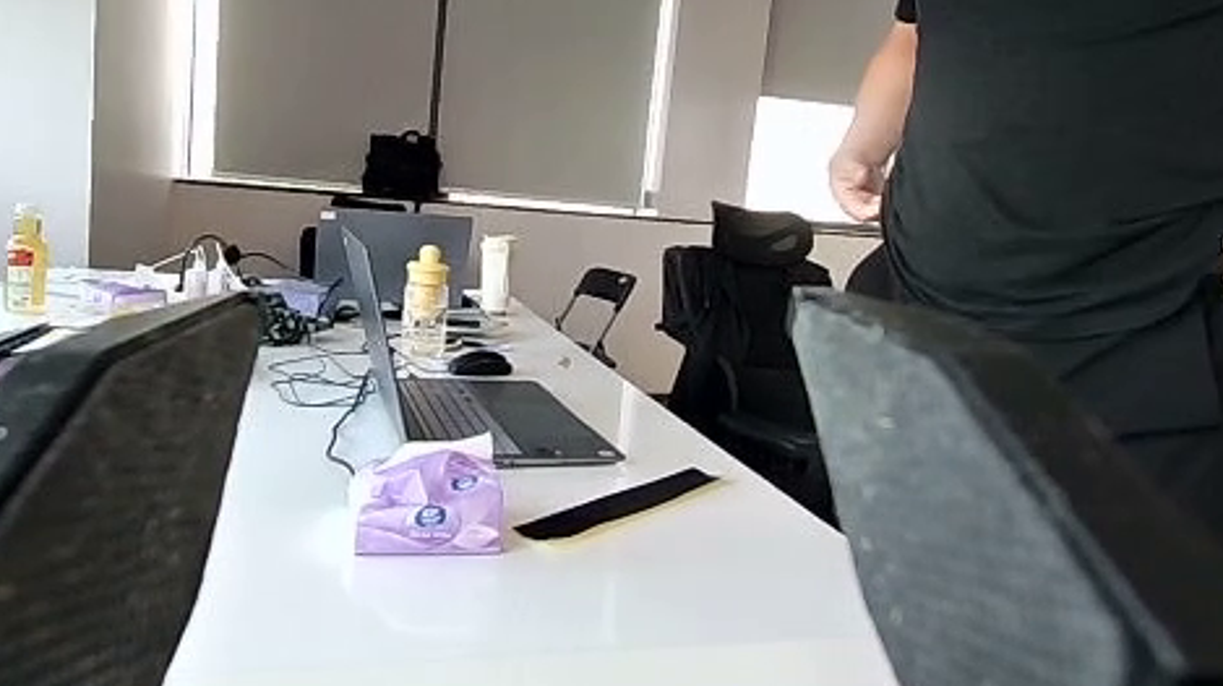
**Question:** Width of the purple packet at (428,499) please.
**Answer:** About 11.7 cm.

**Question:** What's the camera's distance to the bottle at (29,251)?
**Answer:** Estimated at 135.7 cm.

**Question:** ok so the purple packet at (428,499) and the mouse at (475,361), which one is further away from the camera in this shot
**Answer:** My answer is the mouse.

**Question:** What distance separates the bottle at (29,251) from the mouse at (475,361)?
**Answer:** approx 80.2 cm

